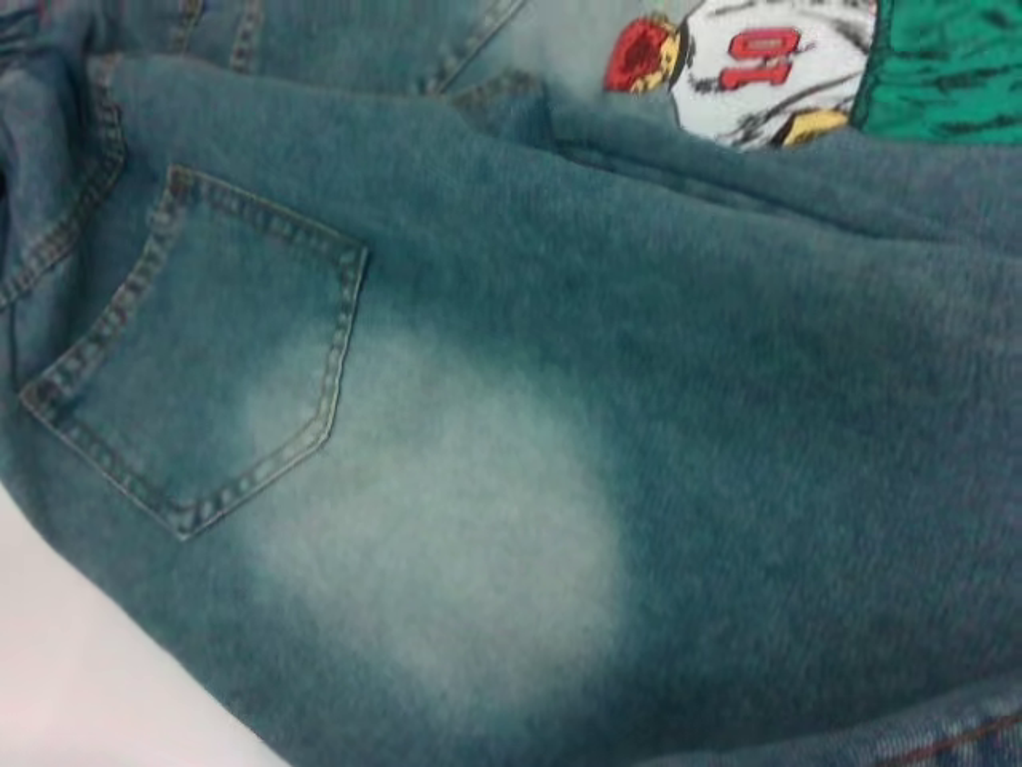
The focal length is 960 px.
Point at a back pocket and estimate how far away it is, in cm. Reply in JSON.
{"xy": [198, 369], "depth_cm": 35.1}
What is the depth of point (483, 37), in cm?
33.8
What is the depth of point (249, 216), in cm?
36.2
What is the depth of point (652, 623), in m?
0.25
